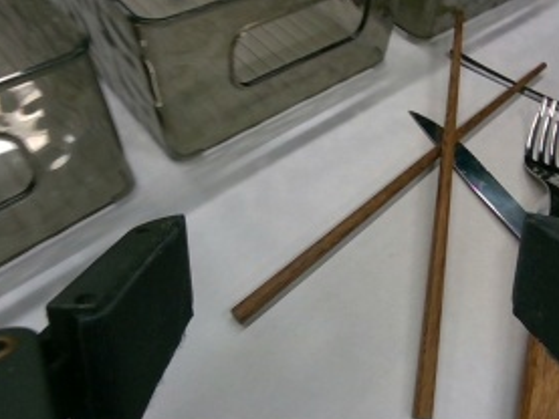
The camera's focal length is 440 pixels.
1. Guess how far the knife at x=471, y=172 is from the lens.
It's roughly 21.6 cm from the lens.
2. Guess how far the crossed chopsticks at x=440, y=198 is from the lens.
It's roughly 19.9 cm from the lens.
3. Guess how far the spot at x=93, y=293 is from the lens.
It's roughly 6.8 cm from the lens.
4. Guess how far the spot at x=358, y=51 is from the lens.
It's roughly 24.0 cm from the lens.
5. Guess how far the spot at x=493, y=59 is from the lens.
It's roughly 27.6 cm from the lens.
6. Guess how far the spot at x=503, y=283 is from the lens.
It's roughly 18.3 cm from the lens.
